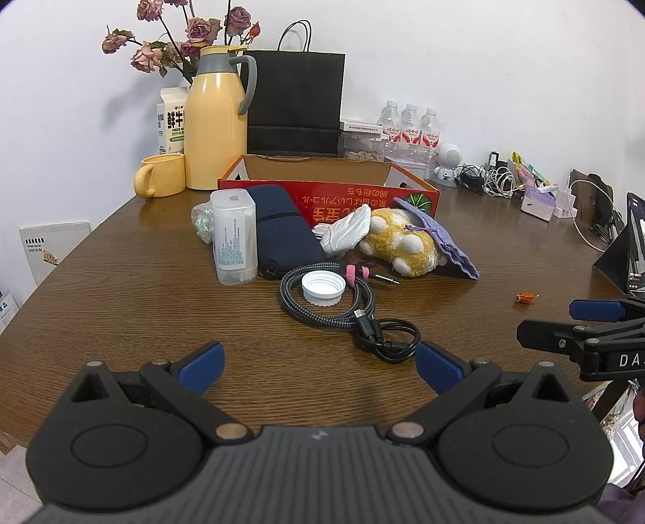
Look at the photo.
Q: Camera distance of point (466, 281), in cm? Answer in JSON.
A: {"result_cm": 34.2}
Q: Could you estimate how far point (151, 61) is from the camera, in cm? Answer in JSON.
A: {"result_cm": 45.0}
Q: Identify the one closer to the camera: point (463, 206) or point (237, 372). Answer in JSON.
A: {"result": "point (237, 372)"}
